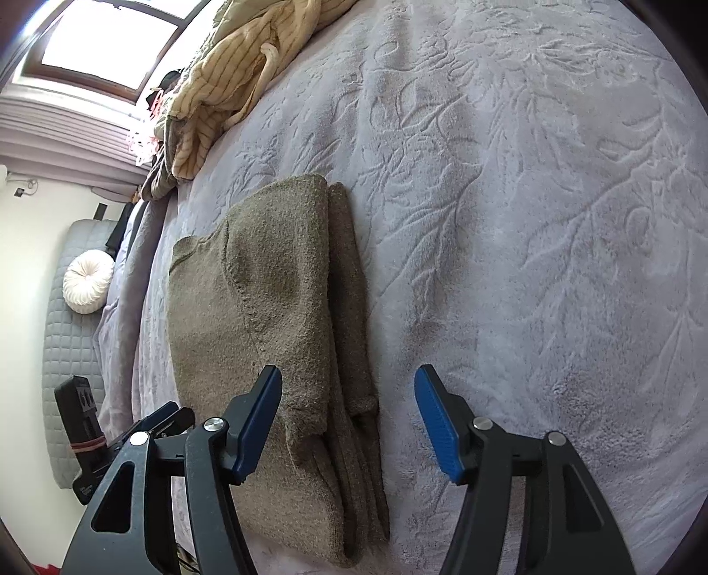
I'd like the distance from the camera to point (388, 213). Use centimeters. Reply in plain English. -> The range from the camera to point (388, 213) is 14.8 centimeters.
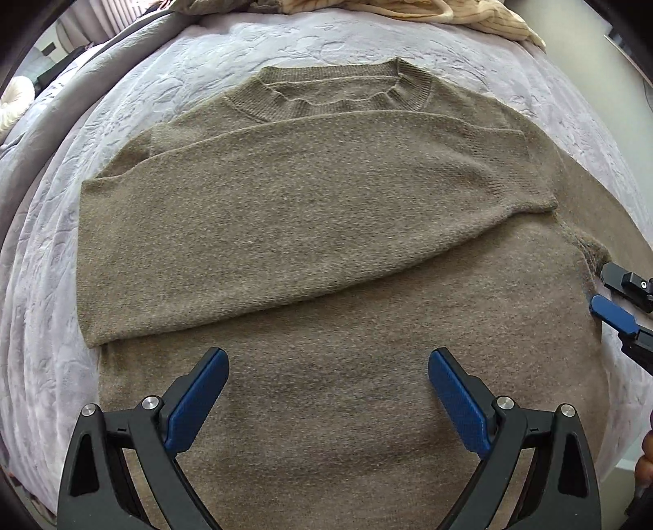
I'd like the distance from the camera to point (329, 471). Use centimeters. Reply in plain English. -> The range from the camera to point (329, 471) is 11.1 centimeters.
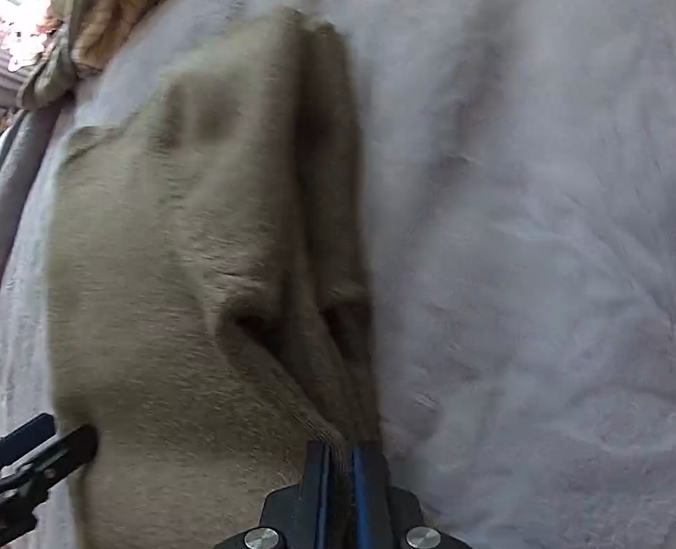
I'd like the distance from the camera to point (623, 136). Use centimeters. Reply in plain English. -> The range from the camera to point (623, 136) is 9.5 centimeters.
